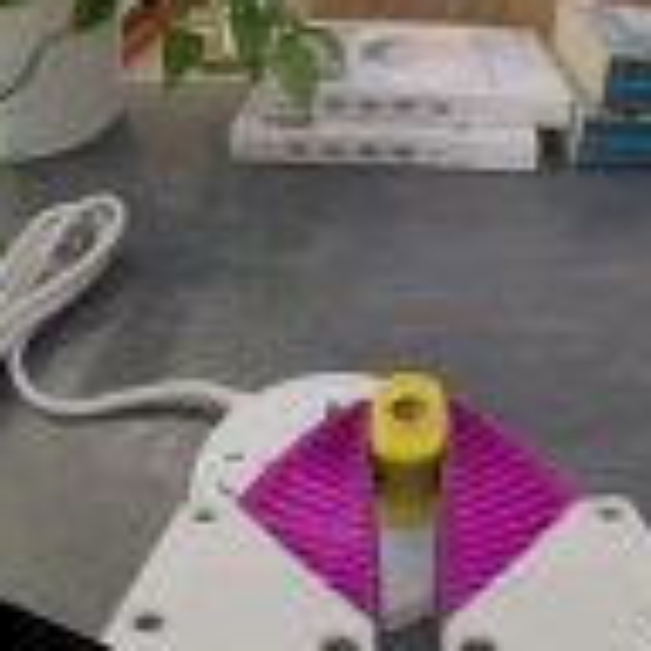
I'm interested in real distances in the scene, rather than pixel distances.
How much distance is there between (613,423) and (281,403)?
5.53 inches

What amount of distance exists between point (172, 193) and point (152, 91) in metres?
0.187

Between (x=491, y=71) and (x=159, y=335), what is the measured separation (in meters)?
0.290

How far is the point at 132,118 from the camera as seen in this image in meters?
0.468

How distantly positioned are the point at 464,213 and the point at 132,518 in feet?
0.834

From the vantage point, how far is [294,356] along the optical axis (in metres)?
0.281

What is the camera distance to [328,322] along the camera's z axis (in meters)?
0.296

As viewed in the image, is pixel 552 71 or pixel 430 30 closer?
pixel 552 71

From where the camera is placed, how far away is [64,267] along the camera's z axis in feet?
1.018

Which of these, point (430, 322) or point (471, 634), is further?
point (430, 322)

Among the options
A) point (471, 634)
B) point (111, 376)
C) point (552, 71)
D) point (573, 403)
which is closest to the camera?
point (471, 634)

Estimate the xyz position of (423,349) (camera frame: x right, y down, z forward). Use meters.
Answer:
(0.046, 0.012, 0.278)

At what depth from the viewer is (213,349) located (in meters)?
0.287

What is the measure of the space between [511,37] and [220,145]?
258 mm

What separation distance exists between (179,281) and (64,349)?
0.249ft

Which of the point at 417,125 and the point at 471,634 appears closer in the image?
the point at 471,634

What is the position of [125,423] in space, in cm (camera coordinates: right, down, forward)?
(-9.0, 4.8, 25.6)

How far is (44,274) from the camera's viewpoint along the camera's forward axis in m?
0.297

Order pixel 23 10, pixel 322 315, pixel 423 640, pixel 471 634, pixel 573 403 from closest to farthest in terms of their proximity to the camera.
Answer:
pixel 471 634 → pixel 423 640 → pixel 573 403 → pixel 322 315 → pixel 23 10

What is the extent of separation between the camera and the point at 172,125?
45.5 centimetres

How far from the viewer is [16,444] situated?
0.806ft

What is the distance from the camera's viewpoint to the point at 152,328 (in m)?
0.297

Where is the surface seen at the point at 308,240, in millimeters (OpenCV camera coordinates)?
(-10, -48, 341)
